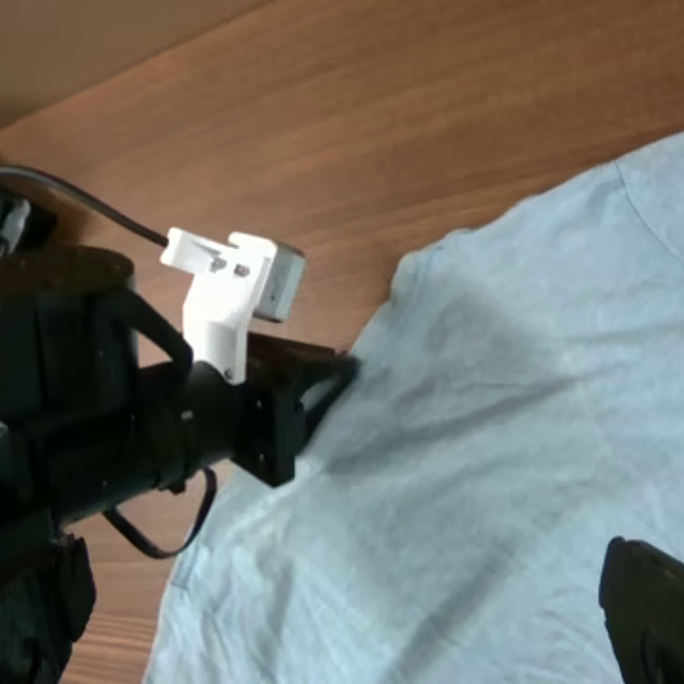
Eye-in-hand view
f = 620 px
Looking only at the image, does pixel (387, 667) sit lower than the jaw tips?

Yes

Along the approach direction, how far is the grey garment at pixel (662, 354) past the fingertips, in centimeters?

Roughly 23.3cm

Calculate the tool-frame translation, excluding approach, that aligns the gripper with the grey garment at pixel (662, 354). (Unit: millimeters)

172mm right and 76mm down

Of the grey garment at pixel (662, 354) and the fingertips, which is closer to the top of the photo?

The grey garment at pixel (662, 354)

